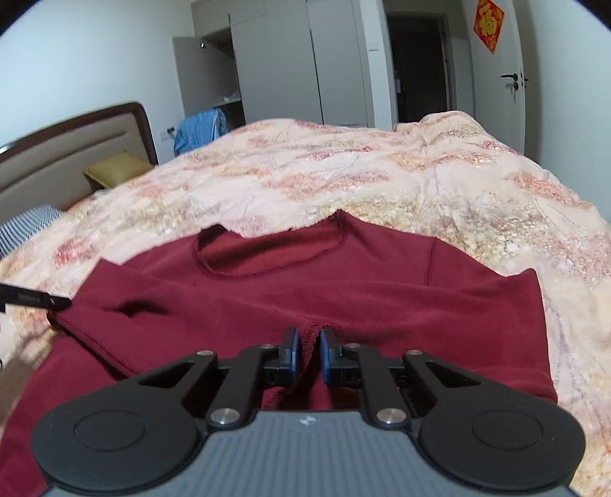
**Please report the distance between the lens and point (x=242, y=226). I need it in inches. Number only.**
16.1

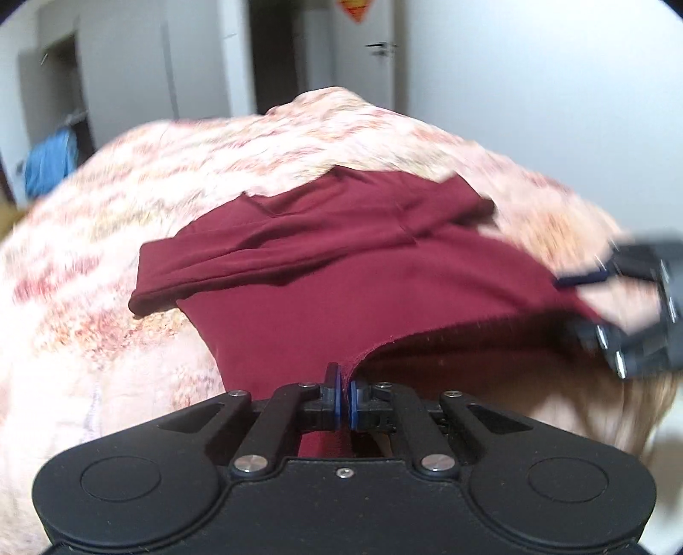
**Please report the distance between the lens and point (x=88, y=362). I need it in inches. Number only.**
9.8

